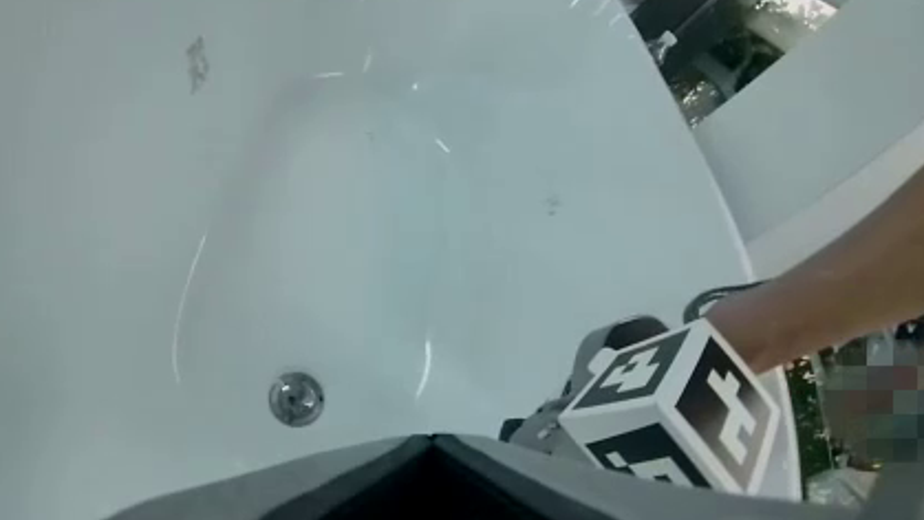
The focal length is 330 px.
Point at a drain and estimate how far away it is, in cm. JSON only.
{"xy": [298, 399], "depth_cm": 39.3}
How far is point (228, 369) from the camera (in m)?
0.355
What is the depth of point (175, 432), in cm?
29.1
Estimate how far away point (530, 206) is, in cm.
49.9
